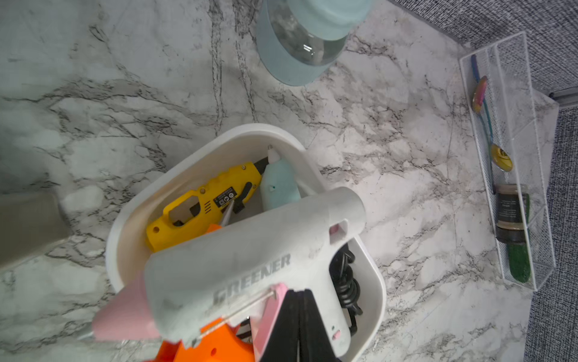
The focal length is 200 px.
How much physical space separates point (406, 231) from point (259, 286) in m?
0.285

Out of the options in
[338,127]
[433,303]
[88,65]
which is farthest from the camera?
[433,303]

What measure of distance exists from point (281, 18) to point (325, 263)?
0.171 m

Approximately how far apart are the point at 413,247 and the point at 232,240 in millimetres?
318

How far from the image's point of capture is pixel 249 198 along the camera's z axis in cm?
19.1

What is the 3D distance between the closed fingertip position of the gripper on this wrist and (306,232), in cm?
3.4

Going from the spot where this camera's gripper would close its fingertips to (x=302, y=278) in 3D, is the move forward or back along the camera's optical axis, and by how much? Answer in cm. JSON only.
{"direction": "forward", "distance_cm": 2.4}

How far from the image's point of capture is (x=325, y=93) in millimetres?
246

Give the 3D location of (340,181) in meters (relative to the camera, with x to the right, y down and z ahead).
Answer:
(0.059, -0.004, 0.264)

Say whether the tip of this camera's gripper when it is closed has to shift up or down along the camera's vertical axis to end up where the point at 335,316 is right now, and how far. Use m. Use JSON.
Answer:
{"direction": "down", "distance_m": 0.035}

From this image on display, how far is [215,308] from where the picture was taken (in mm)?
95

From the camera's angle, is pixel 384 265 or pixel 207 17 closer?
pixel 207 17

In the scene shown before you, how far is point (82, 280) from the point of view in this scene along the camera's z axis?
0.173m

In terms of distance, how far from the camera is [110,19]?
6.60 inches

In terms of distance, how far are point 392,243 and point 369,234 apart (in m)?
0.048

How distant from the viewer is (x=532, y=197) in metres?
0.456

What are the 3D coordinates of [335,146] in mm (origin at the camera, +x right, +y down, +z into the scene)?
(51, -45, 257)

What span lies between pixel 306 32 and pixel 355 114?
0.438 ft

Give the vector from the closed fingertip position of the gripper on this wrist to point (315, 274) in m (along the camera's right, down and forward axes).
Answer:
(0.012, 0.001, 0.030)

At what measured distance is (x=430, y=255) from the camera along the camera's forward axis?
13.38 inches

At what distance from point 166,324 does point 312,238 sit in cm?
7.8

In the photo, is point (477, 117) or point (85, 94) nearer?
point (85, 94)

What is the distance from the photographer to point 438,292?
355 millimetres

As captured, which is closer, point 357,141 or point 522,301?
point 357,141

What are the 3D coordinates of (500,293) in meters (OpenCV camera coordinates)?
(0.443, 0.219, 0.435)

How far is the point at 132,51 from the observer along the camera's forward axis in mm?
175

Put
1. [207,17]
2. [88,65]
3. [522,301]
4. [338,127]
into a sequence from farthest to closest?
[522,301] → [338,127] → [207,17] → [88,65]
